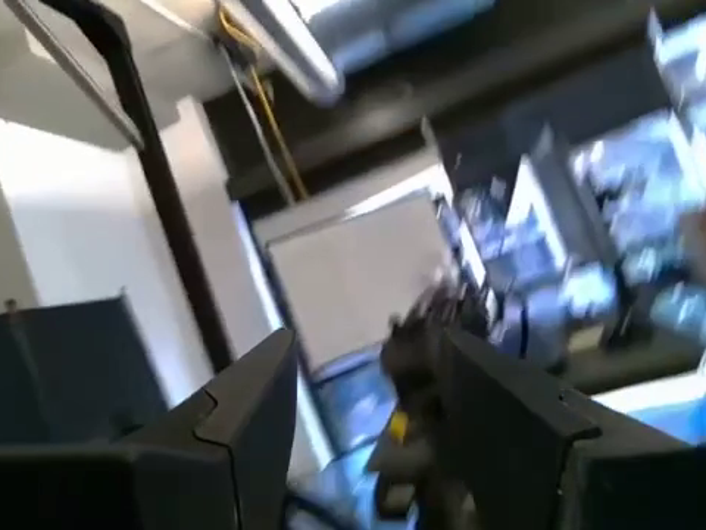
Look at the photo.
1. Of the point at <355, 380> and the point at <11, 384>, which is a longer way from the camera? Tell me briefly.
The point at <355, 380>, by depth.
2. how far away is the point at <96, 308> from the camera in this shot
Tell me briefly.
Looks like 8.5 feet.
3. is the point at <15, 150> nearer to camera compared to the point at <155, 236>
Yes.
